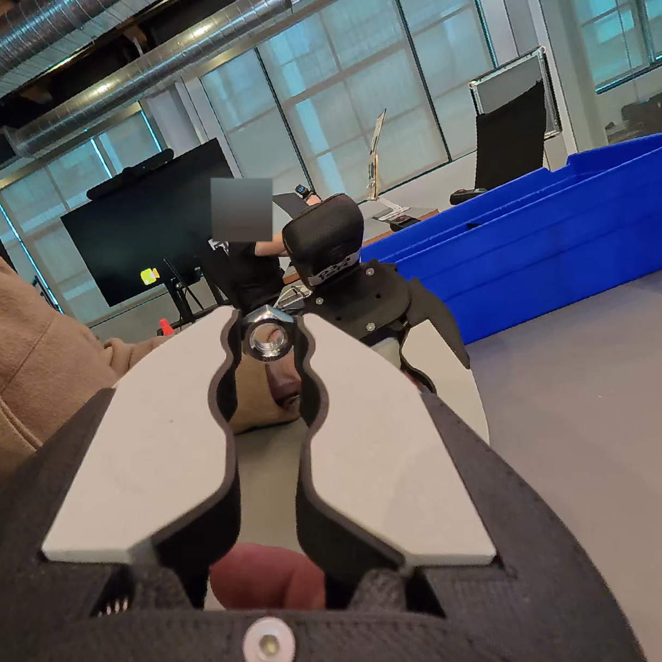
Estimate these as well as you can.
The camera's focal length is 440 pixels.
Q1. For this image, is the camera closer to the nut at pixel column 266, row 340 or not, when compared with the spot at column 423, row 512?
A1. no

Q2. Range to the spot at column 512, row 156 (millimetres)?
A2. It's 1332 millimetres away.

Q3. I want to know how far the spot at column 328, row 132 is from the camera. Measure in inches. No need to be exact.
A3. I'd estimate 200 inches.

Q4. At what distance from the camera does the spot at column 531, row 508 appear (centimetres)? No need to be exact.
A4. Roughly 8 centimetres from the viewpoint.

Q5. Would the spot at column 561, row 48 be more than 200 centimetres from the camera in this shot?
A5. yes

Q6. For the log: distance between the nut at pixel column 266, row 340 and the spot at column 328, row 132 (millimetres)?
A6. I get 5433 millimetres.

